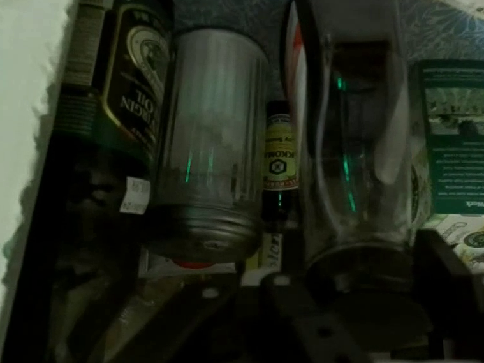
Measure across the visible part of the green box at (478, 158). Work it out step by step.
Physical size ≈ 13.2 cm
Edges: (476, 61), (480, 254)
Size in the image = √((480 − 476)² + (254 − 61)²) = 193 px
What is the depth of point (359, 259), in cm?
14.4
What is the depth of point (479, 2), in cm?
27.4
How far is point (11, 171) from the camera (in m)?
0.13
